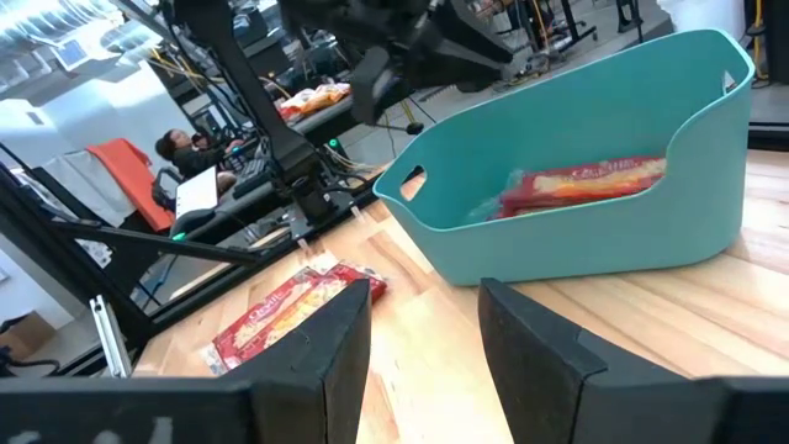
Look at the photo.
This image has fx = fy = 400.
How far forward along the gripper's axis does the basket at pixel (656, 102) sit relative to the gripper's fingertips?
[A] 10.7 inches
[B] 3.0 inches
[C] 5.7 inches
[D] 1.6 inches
[A]
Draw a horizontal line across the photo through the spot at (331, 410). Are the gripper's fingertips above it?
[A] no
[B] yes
[B]
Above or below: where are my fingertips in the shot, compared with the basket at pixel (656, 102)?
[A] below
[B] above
[A]
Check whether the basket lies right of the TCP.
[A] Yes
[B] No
[A]
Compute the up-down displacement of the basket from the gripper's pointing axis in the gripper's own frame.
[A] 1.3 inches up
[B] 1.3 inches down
[A]
